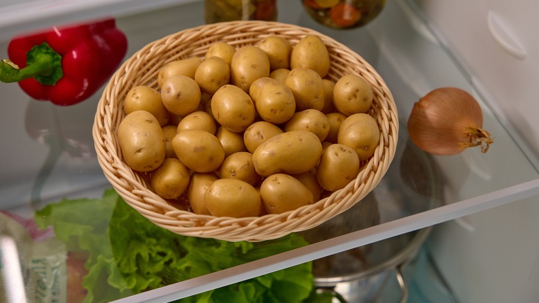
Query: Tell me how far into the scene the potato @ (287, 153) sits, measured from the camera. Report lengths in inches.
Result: ~29.0 in
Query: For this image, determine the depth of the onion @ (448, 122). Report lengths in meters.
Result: ~0.838 m
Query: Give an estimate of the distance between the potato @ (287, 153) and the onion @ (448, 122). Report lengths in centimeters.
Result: ~19.2 cm
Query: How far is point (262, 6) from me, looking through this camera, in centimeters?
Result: ~93.9 cm
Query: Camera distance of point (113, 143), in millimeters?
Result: ~769 mm
